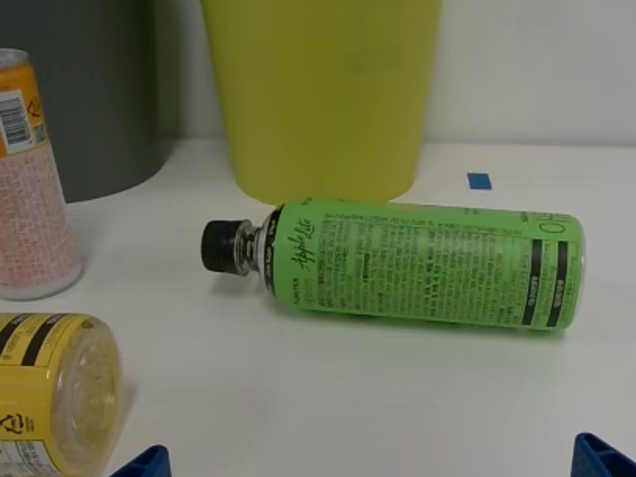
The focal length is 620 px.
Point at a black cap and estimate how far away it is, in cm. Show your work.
Position in the image: (222, 247)
Endpoints: (224, 222), (224, 272)
Span in the image = 272 - 222 = 50 px
True span ≈ 2.8 cm
Distance = focal length × true span / span in the image = 620 × 2.8 / 50 = 34.7 cm
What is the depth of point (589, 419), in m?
0.287
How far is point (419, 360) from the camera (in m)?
0.322
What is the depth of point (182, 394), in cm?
29.5
